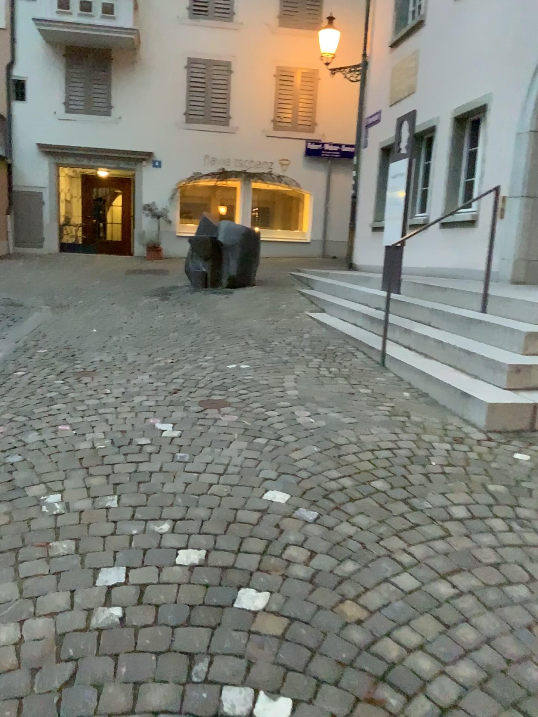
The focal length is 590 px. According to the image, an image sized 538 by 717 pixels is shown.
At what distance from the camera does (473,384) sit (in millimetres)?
3932

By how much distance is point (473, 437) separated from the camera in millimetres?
3434

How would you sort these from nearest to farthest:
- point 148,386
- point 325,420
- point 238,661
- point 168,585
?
point 238,661 < point 168,585 < point 325,420 < point 148,386

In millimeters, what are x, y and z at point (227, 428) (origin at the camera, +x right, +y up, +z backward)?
(-238, -453, -3457)

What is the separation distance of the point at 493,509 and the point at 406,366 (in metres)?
2.15

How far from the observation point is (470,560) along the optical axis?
7.29ft

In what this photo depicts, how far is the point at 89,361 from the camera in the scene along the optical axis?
4793 millimetres

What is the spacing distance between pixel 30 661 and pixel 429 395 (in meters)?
3.13

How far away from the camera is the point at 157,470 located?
2.88 meters

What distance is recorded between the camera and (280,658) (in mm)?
1718

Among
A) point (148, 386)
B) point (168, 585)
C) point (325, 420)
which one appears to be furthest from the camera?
point (148, 386)

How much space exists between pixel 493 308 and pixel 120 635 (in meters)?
3.87

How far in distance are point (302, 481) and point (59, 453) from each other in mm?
1242

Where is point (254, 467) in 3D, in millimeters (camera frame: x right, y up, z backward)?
(-64, -583, -2959)

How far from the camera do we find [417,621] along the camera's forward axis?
188cm

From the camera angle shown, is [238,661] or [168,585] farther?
[168,585]

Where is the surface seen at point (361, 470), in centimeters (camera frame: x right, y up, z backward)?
(47, -60, -296)

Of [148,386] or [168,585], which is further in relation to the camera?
[148,386]

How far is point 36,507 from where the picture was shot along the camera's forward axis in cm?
247

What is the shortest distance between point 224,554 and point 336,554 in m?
0.42

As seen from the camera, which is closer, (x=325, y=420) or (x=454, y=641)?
(x=454, y=641)

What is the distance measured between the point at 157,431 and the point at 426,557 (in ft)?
5.56

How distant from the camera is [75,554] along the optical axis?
2.15m
